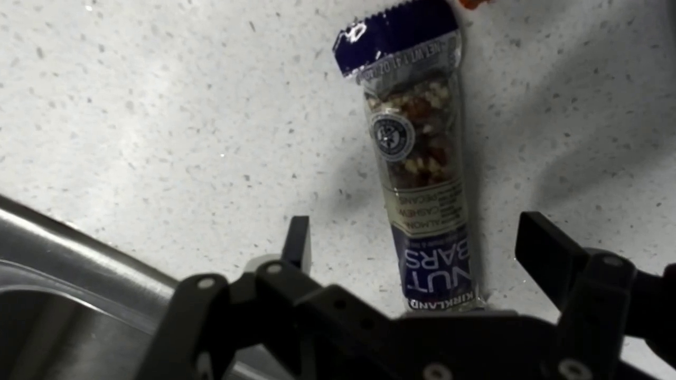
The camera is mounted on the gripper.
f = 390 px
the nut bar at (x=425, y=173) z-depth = 15 cm
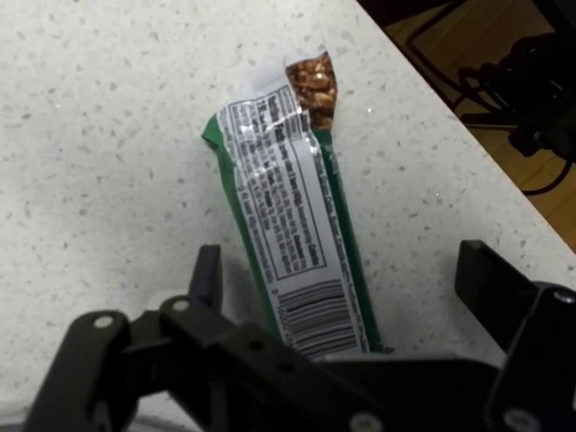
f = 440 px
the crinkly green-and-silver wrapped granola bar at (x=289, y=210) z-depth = 16 cm
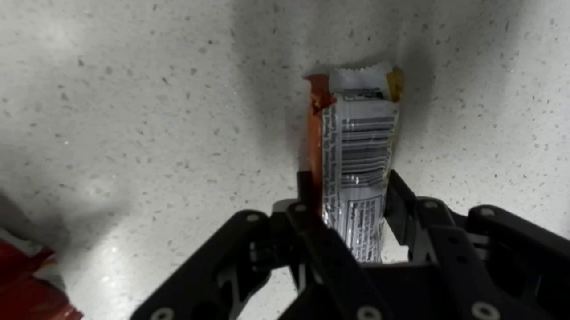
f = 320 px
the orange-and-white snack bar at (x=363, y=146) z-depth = 14 cm
